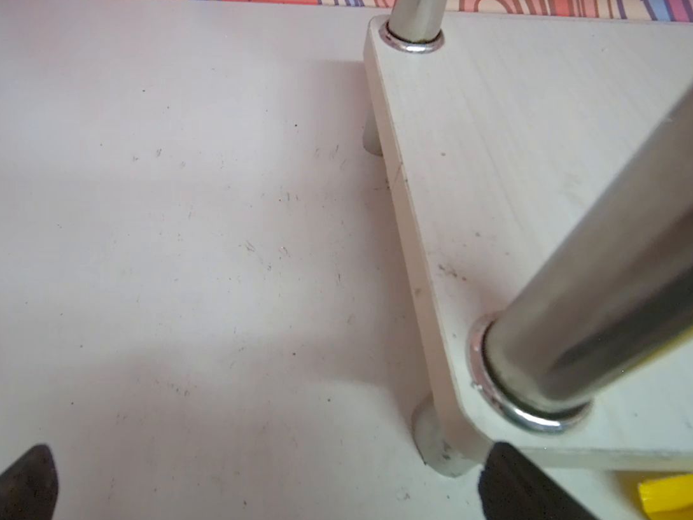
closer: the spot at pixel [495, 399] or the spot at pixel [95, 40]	spot at pixel [495, 399]
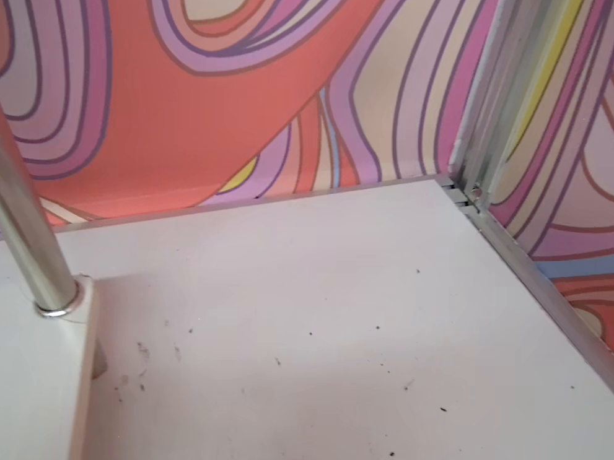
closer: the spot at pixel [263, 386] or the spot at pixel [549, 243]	spot at pixel [263, 386]
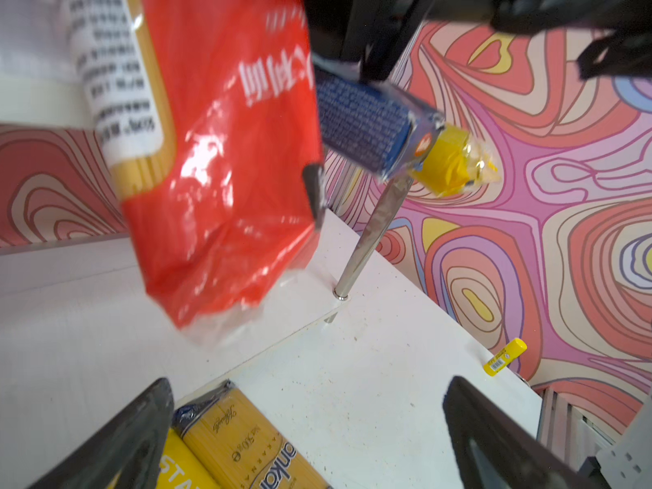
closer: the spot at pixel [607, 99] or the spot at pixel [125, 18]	spot at pixel [125, 18]
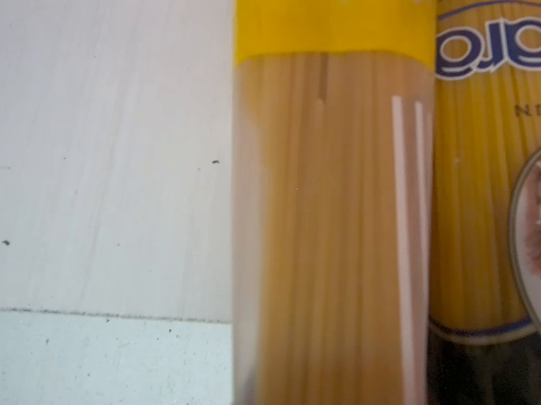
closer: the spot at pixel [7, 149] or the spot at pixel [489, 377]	spot at pixel [489, 377]
